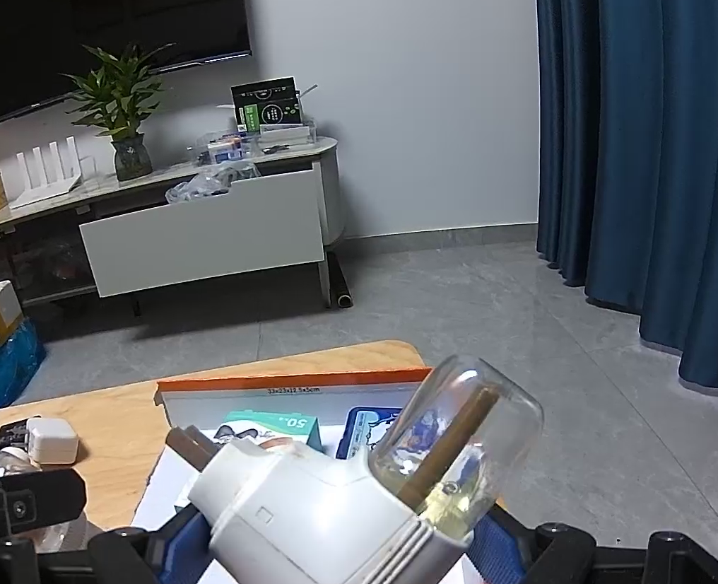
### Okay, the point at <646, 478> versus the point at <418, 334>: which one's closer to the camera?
the point at <646, 478>

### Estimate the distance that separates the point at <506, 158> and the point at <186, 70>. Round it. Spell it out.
one hundred eleven centimetres

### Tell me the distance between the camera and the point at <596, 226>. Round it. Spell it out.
one hundred thirty-six centimetres

